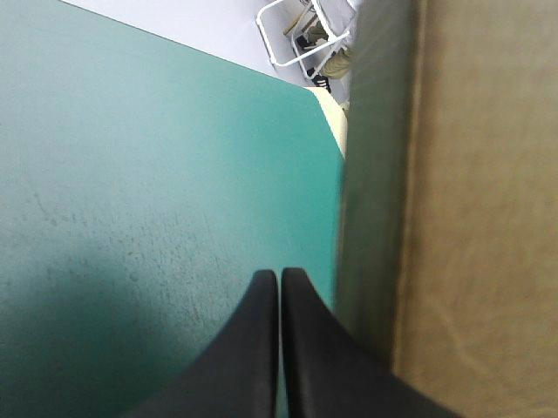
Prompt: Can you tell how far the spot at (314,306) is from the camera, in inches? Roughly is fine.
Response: ~4 inches

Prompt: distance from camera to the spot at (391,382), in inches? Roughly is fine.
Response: ~3 inches

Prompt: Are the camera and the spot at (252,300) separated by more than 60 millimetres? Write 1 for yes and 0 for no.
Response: 1

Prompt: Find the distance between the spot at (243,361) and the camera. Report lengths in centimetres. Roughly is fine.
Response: ~7 centimetres

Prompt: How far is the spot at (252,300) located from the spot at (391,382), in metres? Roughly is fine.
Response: ~0.04 metres

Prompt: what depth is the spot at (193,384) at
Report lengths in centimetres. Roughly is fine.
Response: ~7 centimetres

